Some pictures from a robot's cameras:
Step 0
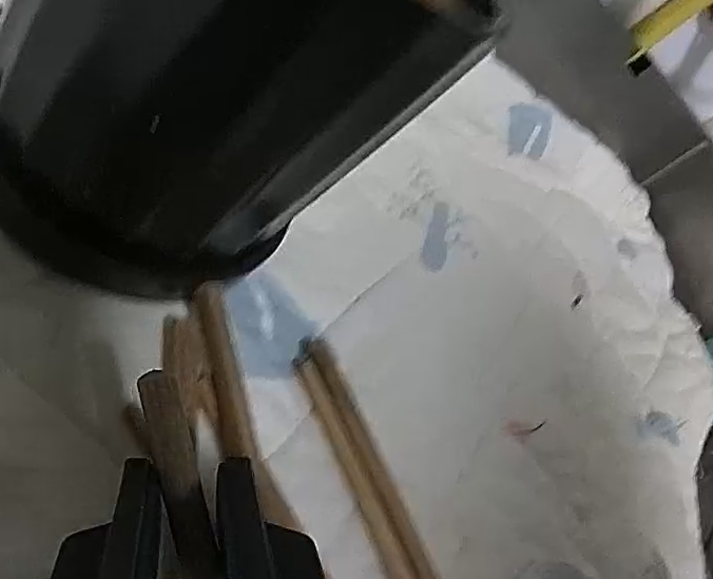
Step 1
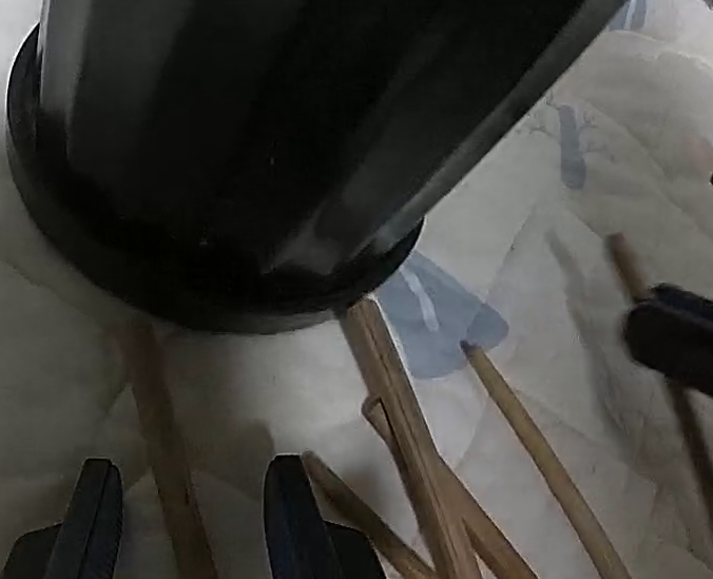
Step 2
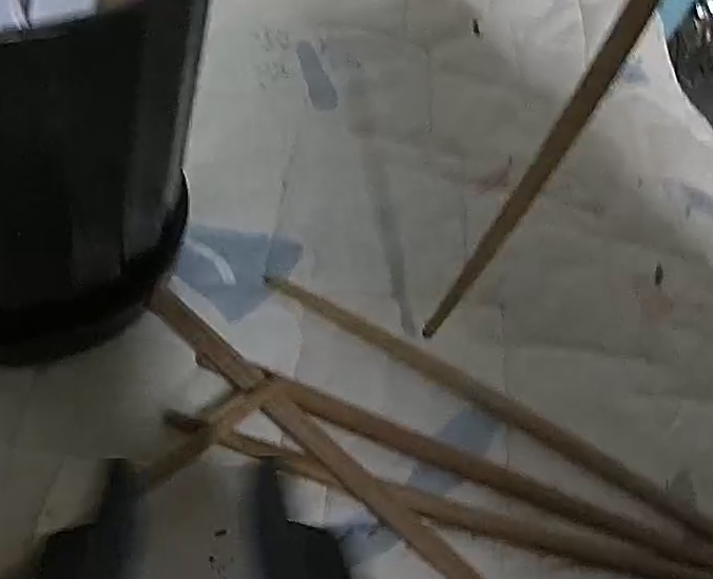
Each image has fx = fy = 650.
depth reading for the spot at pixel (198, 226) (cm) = 21.9
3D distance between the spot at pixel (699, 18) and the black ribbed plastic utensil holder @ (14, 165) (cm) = 72.5
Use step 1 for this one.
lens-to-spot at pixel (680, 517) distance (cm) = 19.7
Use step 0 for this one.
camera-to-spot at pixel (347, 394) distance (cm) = 20.2
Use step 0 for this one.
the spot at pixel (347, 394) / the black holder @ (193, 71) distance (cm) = 11.8
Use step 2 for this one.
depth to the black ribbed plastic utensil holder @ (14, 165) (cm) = 11.6
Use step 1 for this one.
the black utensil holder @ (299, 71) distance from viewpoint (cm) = 8.7
